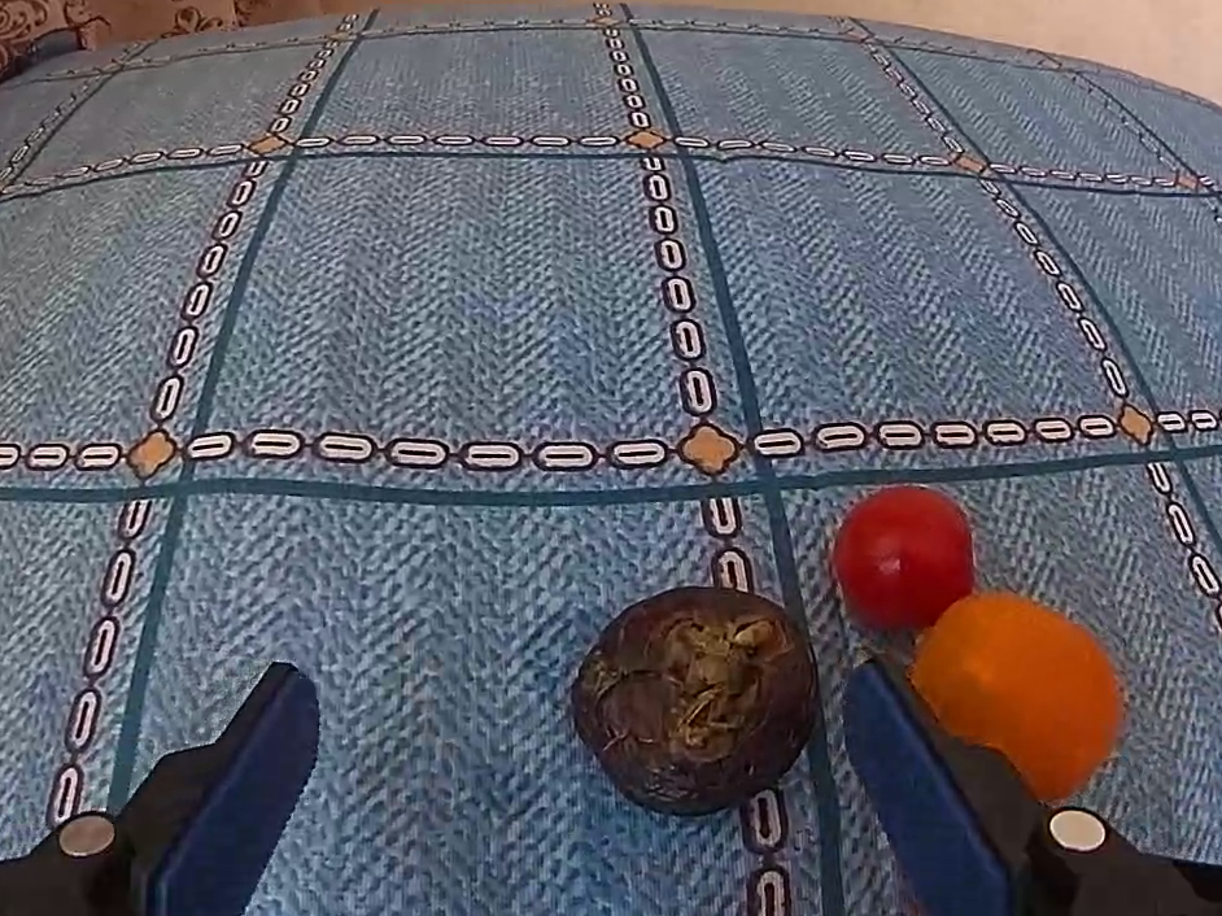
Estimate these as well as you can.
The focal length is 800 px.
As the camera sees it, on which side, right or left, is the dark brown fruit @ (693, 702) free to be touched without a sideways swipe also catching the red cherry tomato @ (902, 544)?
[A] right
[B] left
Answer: [B] left
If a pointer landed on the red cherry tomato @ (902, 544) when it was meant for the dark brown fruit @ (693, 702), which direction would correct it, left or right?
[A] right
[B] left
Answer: [B] left
